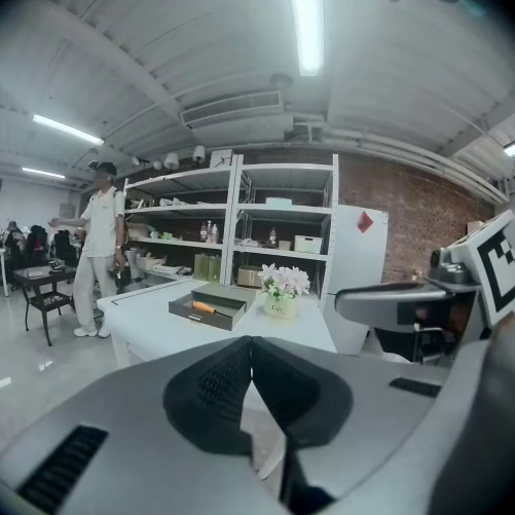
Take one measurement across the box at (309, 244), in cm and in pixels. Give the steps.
Physical size ≈ 24.4 cm
Opposite edges: (294, 243), (321, 246)
Apparent size = √((321 − 294)² + (246 − 243)²) = 27 px
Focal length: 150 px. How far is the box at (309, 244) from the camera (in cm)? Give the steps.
Depth = focal length × physical size / apparent size = 150 × 24.4 / 27 = 135.6 cm
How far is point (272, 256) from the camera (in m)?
2.075
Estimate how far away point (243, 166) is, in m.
1.465
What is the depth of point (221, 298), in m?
0.584
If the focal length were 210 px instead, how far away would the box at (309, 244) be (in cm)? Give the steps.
Depth = focal length × physical size / apparent size = 210 × 24.4 / 27 = 189.8 cm
